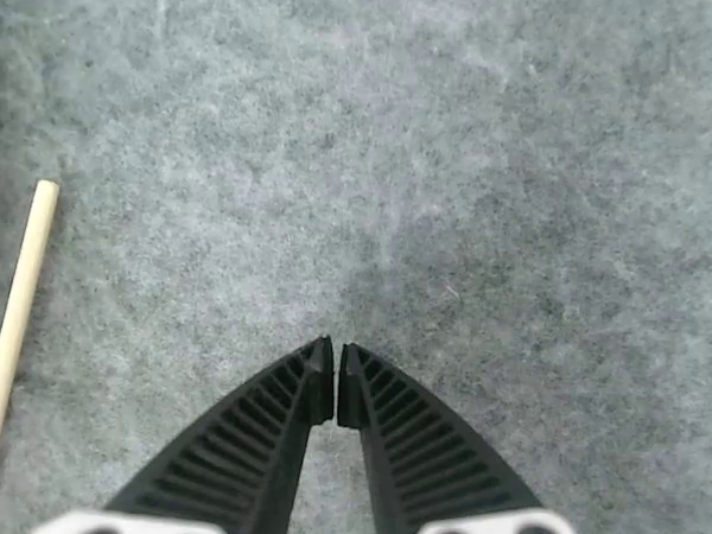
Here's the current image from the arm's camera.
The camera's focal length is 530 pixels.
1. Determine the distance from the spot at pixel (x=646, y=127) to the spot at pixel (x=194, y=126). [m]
0.132
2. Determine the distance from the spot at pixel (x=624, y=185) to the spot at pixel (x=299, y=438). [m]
0.111
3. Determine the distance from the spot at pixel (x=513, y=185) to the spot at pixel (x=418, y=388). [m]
0.072
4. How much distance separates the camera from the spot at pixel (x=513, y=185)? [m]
0.152
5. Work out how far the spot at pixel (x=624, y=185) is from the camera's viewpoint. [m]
0.149
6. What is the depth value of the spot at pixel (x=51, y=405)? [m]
0.161
